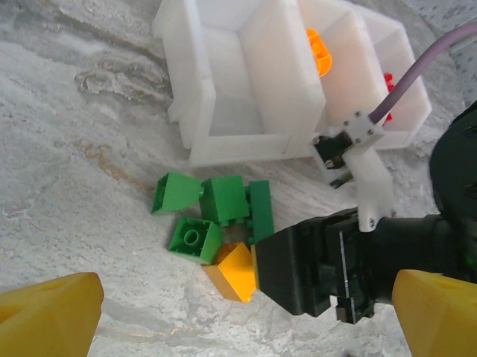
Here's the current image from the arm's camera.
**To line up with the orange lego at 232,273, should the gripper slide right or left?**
left

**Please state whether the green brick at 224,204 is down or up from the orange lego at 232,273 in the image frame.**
up

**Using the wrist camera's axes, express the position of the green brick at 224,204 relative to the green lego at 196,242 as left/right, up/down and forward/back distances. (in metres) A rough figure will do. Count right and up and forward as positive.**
(+0.02, +0.03, +0.01)

